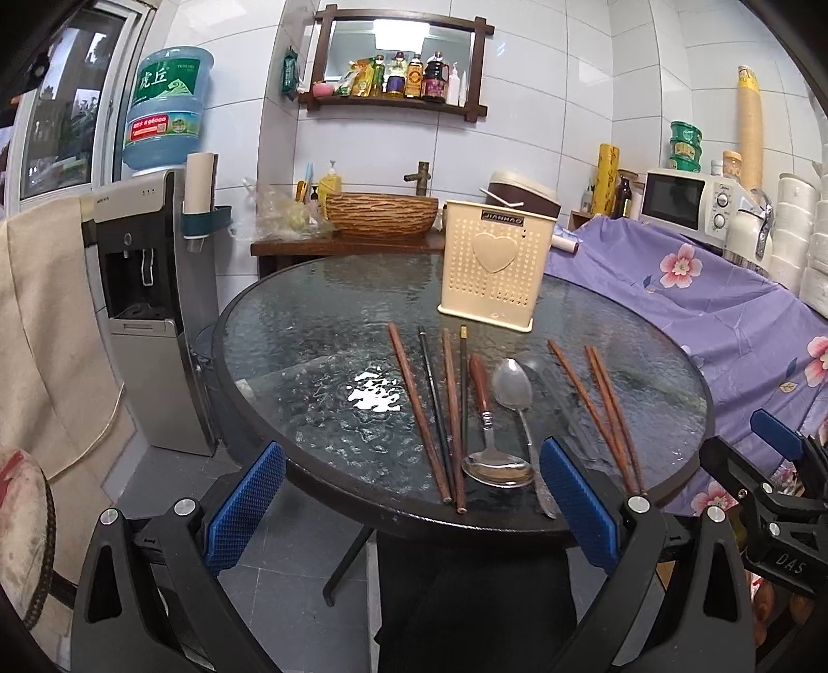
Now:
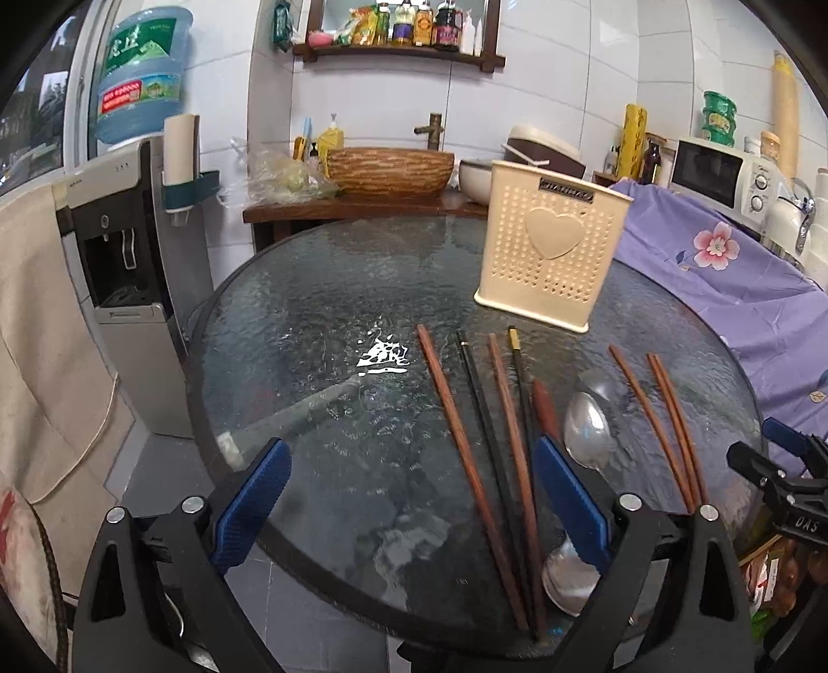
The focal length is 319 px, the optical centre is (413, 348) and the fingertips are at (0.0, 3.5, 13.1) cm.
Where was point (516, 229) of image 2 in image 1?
[465, 251]
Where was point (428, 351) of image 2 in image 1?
[397, 344]
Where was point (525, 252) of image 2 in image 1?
[474, 268]
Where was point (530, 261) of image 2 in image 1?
[478, 275]
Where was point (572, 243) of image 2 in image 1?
[509, 259]
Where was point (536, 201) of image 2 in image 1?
[480, 228]
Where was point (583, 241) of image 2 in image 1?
[518, 256]
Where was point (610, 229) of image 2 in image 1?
[538, 244]
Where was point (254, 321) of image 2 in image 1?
[256, 340]
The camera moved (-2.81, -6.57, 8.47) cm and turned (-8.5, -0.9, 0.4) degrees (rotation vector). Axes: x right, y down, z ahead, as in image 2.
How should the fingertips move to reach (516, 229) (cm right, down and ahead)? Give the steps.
Match in image 1: (465, 251)
Lens distortion: too large to triangulate
Estimated depth ≈ 28.4 cm
Right of the camera ≈ 10.0 cm
Down from the camera ≈ -11.6 cm
Offset = (right, down, depth) - fingertips = (10.0, -11.6, 28.4) - (0.0, 3.5, 13.1) = (10.0, -15.1, 15.3) cm
Between the fingers? no
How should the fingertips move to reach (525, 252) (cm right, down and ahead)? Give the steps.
Match in image 1: (474, 268)
Lens distortion: too large to triangulate
Estimated depth ≈ 29.5 cm
Right of the camera ≈ 11.2 cm
Down from the camera ≈ -9.6 cm
Offset = (right, down, depth) - fingertips = (11.2, -9.6, 29.5) - (0.0, 3.5, 13.1) = (11.2, -13.1, 16.4) cm
Between the fingers? no
